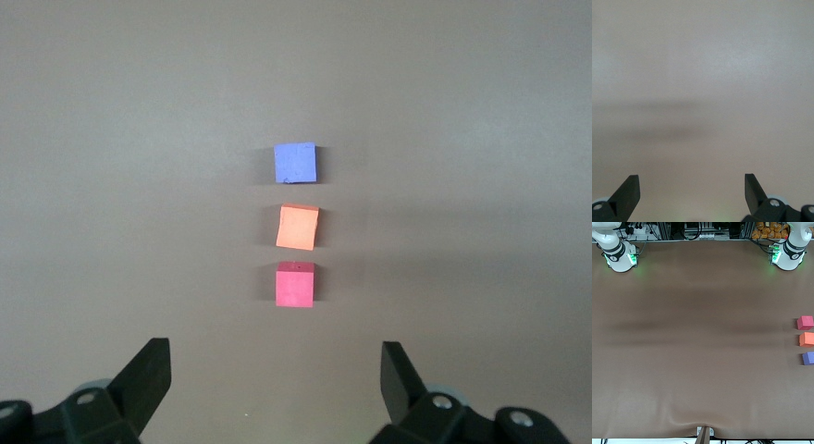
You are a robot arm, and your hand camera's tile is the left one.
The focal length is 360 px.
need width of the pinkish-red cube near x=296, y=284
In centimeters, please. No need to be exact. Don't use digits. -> six centimetres
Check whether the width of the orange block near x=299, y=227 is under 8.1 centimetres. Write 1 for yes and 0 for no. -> 1
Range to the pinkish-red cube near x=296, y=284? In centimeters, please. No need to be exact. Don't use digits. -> fifty-seven centimetres
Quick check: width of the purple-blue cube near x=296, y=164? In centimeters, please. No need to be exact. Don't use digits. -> six centimetres
